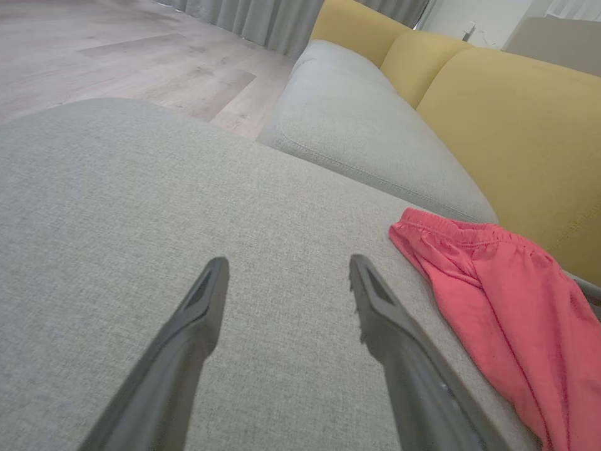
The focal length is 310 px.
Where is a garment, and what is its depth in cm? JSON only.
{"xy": [513, 305], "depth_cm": 22.3}
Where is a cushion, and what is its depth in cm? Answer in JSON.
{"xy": [344, 124], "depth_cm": 67.1}
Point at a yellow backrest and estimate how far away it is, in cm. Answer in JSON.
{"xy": [566, 141], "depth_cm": 62.9}
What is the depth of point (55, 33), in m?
1.47
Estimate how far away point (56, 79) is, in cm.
111.6
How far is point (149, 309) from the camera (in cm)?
17.8
